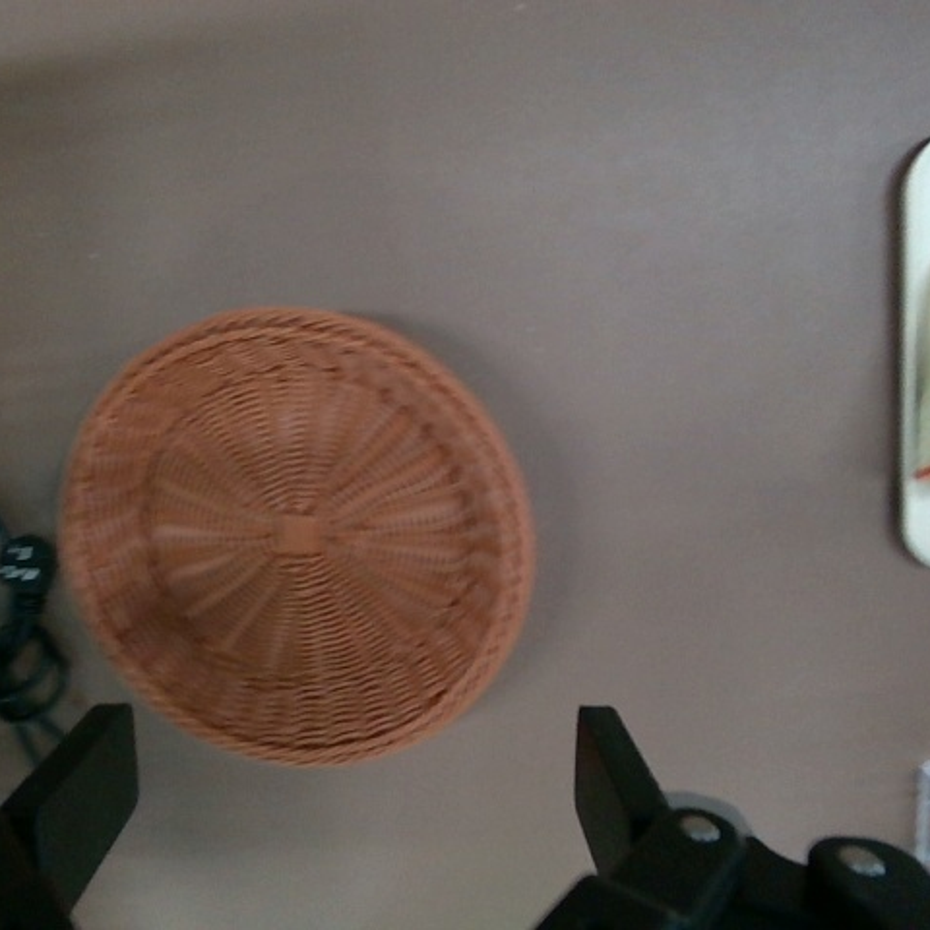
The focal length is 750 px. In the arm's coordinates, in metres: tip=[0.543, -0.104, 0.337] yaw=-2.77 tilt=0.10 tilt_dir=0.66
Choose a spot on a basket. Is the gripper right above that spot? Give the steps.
Basket: at (299, 527)
Spot straight below the gripper: (443, 460)
Error right in the picture ≈ -0.095 m
Error up in the picture ≈ -0.047 m
Picture right, in the arm's axes = (cos(yaw), sin(yaw)) = (cos(-2.77), sin(-2.77)) = (-0.932, -0.363)
Picture up, in the arm's axes = (-sin(yaw), cos(yaw)) = (0.363, -0.932)
Move = error right × picture right + error up × picture up = -0.095 × (-0.932, -0.363) + (-0.047) × (0.363, -0.932) = (0.071, 0.078) m
New position = tip + move = (0.543, -0.104) + (0.071, 0.078) = (0.614, -0.026) m
Distance to move = √(0.071² + 0.078²) = 0.105 m
Lined up (within 0.02 m)? 0.105 ≥ 0.02, so no
